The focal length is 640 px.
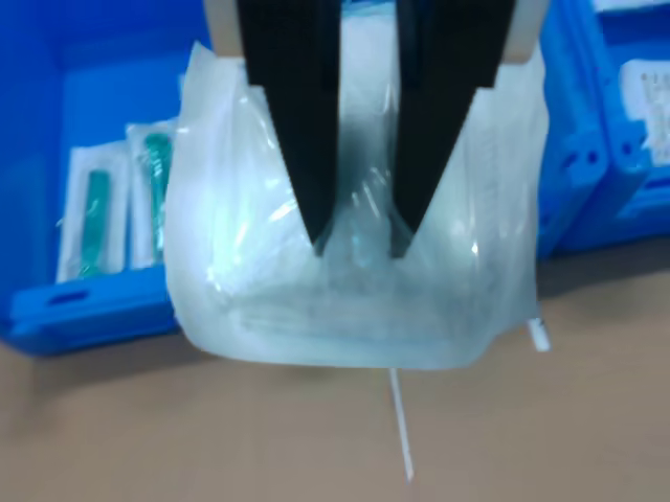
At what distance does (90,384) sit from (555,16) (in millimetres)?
303

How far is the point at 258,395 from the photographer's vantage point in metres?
0.345

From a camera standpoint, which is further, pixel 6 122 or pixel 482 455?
pixel 6 122

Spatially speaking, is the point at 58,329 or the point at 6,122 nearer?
the point at 58,329

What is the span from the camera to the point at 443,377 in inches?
13.46

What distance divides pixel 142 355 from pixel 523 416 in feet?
0.681

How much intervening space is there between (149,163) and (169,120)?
0.128 ft

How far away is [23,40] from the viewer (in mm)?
403

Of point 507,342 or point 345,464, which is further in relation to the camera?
point 507,342

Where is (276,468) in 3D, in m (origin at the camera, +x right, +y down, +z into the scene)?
(-0.030, 0.109, 0.324)

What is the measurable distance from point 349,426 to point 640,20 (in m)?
0.323

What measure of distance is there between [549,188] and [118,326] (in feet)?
0.741

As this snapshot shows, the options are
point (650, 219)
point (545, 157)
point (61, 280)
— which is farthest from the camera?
point (61, 280)

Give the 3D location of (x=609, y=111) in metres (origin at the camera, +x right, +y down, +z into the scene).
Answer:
(0.117, -0.060, 0.281)

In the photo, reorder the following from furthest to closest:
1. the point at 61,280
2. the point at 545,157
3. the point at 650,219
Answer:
the point at 61,280 > the point at 650,219 > the point at 545,157

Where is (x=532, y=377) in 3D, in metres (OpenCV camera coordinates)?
(0.101, 0.066, 0.338)

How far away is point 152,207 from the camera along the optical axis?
38.8 cm

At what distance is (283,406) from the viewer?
34.1 centimetres

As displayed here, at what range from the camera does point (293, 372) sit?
0.351m

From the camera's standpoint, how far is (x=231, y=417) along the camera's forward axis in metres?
0.340

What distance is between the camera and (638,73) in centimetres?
38.2

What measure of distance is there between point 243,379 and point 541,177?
0.613 ft

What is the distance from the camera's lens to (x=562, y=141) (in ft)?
0.933
